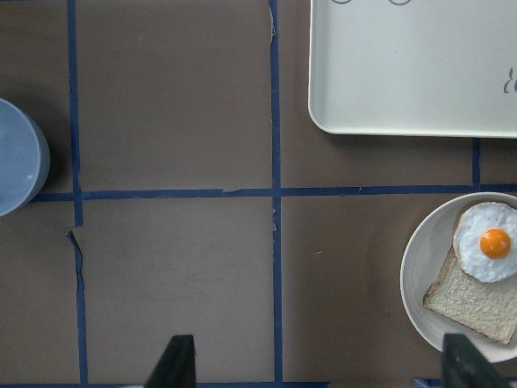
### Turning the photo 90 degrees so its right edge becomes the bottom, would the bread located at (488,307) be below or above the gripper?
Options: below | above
below

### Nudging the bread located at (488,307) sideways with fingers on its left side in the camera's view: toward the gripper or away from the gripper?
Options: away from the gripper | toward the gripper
away from the gripper

